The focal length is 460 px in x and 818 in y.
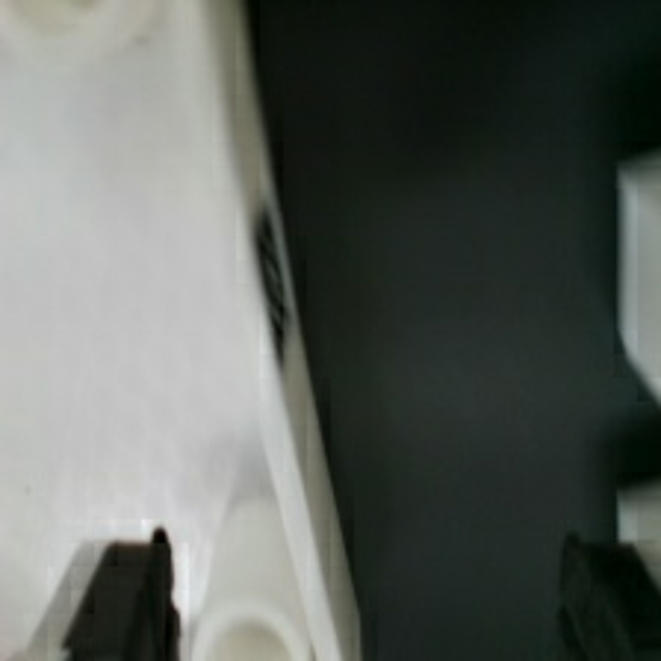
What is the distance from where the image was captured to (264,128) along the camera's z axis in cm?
11.9

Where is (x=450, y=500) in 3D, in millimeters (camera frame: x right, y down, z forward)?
(36, 31, 146)

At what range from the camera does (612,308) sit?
0.13m

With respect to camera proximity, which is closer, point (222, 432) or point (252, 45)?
point (252, 45)

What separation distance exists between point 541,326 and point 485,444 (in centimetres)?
2.6

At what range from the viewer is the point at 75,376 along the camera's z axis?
0.435 feet

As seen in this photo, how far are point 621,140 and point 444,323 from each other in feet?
0.17

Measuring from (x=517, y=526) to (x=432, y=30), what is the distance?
9.0cm

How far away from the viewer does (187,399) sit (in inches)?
5.31

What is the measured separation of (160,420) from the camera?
0.14 meters

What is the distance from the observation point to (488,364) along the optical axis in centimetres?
13.4

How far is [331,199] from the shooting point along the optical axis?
12.3 centimetres

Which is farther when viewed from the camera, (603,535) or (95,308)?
(603,535)

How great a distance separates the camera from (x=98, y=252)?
0.407 feet

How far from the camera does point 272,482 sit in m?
0.14

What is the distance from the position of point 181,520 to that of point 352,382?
2.32 inches

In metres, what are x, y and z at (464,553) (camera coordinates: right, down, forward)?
(0.042, 0.041, 0.151)

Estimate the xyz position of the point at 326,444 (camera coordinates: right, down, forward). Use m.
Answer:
(-0.003, 0.020, 0.141)

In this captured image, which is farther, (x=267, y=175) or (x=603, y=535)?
(x=603, y=535)
